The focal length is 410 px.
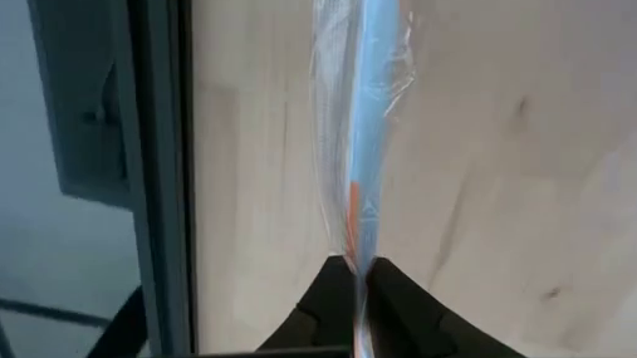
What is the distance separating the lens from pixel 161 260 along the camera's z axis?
18.8cm

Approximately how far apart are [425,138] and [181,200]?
104mm

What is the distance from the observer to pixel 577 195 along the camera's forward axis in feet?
0.541

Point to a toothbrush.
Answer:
(364, 121)

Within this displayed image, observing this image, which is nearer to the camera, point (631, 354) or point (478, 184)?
point (478, 184)

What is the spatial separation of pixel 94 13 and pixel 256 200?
89 millimetres

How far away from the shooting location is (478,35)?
0.452 ft

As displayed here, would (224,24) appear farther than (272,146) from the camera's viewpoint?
No

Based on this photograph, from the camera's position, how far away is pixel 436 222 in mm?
177

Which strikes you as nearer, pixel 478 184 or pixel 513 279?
pixel 478 184

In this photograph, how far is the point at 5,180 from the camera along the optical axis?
117.6cm

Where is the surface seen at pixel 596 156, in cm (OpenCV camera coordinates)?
(10.8, -0.9, 15.6)

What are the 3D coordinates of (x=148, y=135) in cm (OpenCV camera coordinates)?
(-6.4, -1.7, 15.6)

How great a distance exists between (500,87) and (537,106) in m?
0.016

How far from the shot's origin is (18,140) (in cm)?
110.6

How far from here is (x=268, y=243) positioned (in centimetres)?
19.0

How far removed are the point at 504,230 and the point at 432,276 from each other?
0.131 feet

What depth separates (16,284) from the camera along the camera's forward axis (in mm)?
1386
